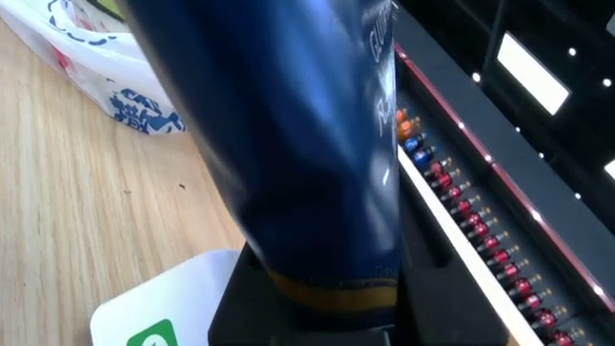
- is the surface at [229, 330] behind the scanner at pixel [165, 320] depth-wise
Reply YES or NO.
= NO
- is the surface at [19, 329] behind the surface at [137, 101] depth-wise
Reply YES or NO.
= NO
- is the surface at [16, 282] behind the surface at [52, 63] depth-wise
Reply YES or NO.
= NO
